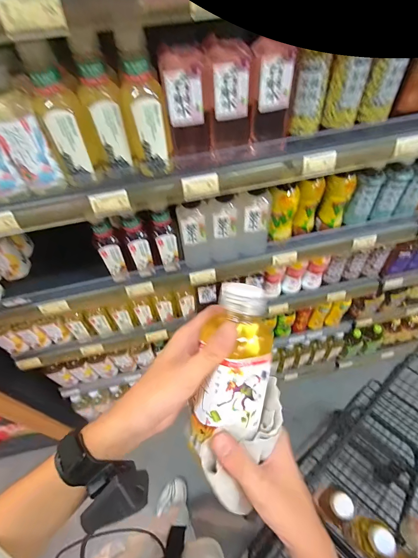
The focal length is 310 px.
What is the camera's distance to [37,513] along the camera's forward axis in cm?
29.9

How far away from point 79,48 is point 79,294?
521mm

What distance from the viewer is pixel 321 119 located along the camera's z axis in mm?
563

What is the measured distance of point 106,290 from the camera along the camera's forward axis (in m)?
0.791

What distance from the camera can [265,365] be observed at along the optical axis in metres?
0.284

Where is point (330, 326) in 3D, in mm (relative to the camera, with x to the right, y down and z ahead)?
(520, 202, 1304)

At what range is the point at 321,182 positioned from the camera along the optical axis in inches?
27.41

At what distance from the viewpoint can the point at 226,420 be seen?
11.02 inches

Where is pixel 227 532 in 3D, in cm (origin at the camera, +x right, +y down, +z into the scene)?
(7.8, 104.7, 126.6)

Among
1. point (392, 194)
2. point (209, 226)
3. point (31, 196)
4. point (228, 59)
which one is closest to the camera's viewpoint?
point (228, 59)

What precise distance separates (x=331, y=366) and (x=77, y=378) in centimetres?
118.6

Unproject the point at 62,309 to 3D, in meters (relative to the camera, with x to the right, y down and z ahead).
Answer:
(-0.376, 0.079, 0.785)

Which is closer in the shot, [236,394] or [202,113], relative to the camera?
[236,394]

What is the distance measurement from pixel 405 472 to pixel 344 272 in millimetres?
738

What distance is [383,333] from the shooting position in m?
1.474

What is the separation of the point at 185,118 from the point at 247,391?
0.418m

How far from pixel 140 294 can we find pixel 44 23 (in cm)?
54.2

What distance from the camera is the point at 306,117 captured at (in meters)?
0.540

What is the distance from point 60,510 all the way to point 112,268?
1.609ft

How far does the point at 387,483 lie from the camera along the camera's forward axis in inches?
43.45

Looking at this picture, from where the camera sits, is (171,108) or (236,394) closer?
(236,394)

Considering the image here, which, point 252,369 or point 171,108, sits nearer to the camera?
point 252,369

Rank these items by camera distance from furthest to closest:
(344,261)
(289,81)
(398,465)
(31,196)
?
1. (398,465)
2. (344,261)
3. (31,196)
4. (289,81)
